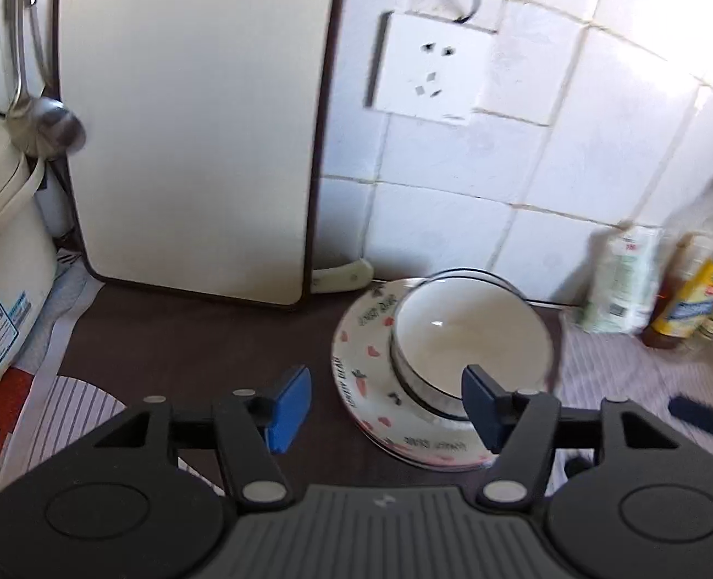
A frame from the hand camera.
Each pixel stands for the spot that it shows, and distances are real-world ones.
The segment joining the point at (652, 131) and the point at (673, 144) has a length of 4 cm.
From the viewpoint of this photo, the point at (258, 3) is 25 cm away.
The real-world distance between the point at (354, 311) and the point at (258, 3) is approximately 27 cm.
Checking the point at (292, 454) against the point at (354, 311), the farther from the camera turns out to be the point at (354, 311).
